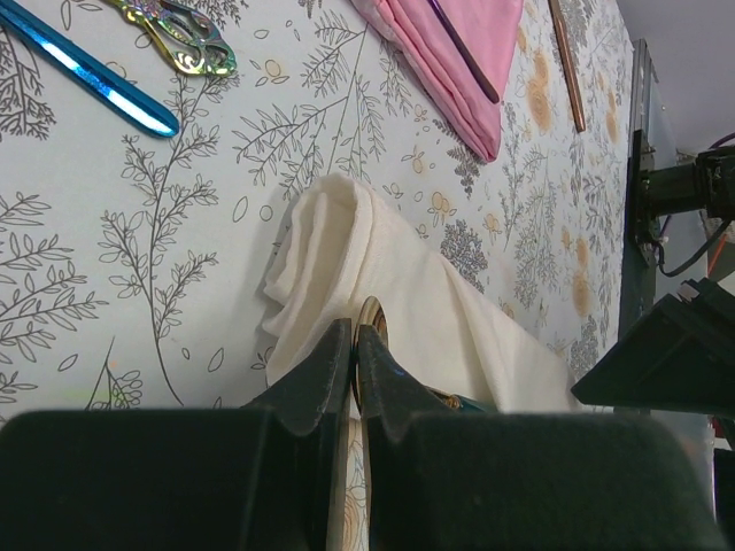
The knife @ (565, 63) has a depth from the camera of 17.2 in.
Of the point at (618, 297) and the point at (35, 57), the more remote from the camera is the point at (618, 297).
The z-distance from the camera to the teal-handled spoon @ (370, 313) is 6.4 in.
